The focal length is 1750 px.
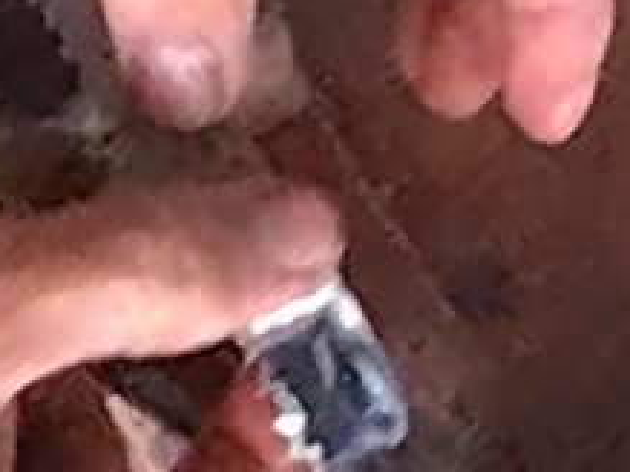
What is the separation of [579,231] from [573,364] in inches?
1.34

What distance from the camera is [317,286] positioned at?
28.1cm

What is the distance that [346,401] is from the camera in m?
0.28

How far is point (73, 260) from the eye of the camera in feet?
0.84

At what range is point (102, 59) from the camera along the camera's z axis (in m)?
0.30

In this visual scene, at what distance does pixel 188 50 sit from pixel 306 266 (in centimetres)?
4.0

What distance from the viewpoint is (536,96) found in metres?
0.31

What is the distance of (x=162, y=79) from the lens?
0.936 ft

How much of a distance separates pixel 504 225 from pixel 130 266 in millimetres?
202

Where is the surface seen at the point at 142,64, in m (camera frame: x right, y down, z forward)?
(-0.028, -0.028, 0.284)

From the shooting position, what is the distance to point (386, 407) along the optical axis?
0.920 ft

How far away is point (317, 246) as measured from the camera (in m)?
0.28

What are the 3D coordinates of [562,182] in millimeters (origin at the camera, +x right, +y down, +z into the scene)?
(63, -14, 447)

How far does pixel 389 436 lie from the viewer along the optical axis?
27.9 centimetres

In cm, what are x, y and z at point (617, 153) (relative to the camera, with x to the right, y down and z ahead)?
(7.8, -2.1, 44.8)
